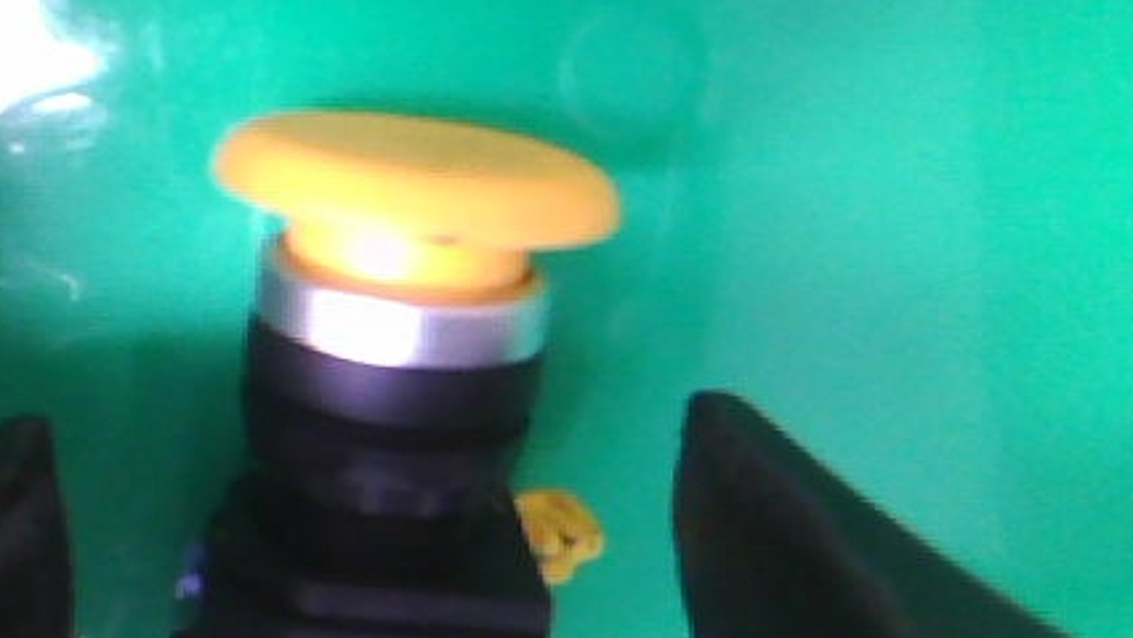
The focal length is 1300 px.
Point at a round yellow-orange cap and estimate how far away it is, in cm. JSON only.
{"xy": [426, 208], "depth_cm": 11.2}
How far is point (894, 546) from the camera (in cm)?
8.8
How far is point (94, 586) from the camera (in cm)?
13.5
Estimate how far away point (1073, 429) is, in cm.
14.4
